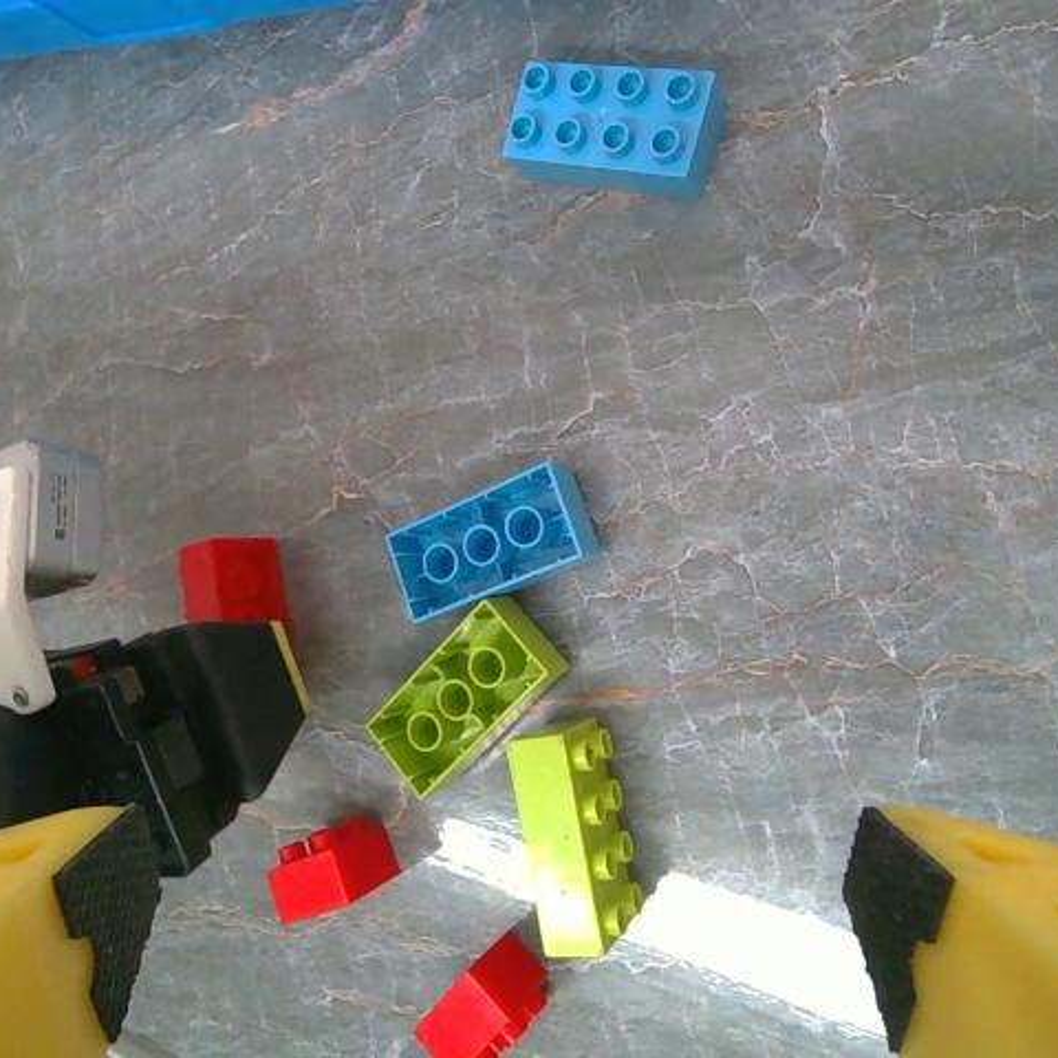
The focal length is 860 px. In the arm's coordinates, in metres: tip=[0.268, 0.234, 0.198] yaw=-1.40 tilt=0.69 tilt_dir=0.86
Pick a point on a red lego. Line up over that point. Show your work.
Red lego: pixel (342, 860)
Where the gripper would land: (783, 672)
Error right in the picture ~ -0.139 m
Error up in the picture ~ -0.067 m
Picture right, in the arm's axes = (cos(yaw), sin(yaw)) = (cos(-1.40), sin(-1.40)) = (0.170, -0.985)
Picture up, in the arm's axes = (-sin(yaw), cos(yaw)) = (0.985, 0.170)
Move = error right * picture right + error up * picture up = -0.139 * (0.170, -0.985) + (-0.067) * (0.985, 0.170) = (-0.090, 0.126) m
New position = tip + move = (0.268, 0.234) + (-0.090, 0.126) = (0.178, 0.360) m
Distance to move = sqrt((-0.090)**2 + 0.126**2) = 0.155 m
Lined up before the move (within 0.02 m)? 0.155 >= 0.02, so no
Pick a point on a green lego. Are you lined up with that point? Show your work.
Green lego: pixel (494, 666)
Where the gripper would land: (783, 672)
Error right in the picture ~ -0.089 m
Error up in the picture ~ -0.001 m
Picture right, in the arm's axes = (cos(yaw), sin(yaw)) = (cos(-1.40), sin(-1.40)) = (0.170, -0.985)
Picture up, in the arm's axes = (-sin(yaw), cos(yaw)) = (0.985, 0.170)
Move = error right * picture right + error up * picture up = -0.089 * (0.170, -0.985) + (-0.001) * (0.985, 0.170) = (-0.016, 0.087) m
New position = tip + move = (0.268, 0.234) + (-0.016, 0.087) = (0.252, 0.321) m
Distance to move = sqrt((-0.016)**2 + 0.087**2) = 0.088 m
Lined up (within 0.02 m)? 0.088 >= 0.02, so no
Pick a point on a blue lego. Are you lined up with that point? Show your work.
Blue lego: pixel (591, 126)
Where the gripper would land: (783, 672)
Error right in the picture ~ -0.050 m
Error up in the picture ~ 0.169 m
Picture right, in the arm's axes = (cos(yaw), sin(yaw)) = (cos(-1.40), sin(-1.40)) = (0.170, -0.985)
Picture up, in the arm's axes = (-sin(yaw), cos(yaw)) = (0.985, 0.170)
Move = error right * picture right + error up * picture up = -0.050 * (0.170, -0.985) + 0.169 * (0.985, 0.170) = (0.158, 0.078) m
New position = tip + move = (0.268, 0.234) + (0.158, 0.078) = (0.426, 0.312) m
Distance to move = sqrt(0.158**2 + 0.078**2) = 0.176 m
Lined up (within 0.02 m)? 0.176 >= 0.02, so no
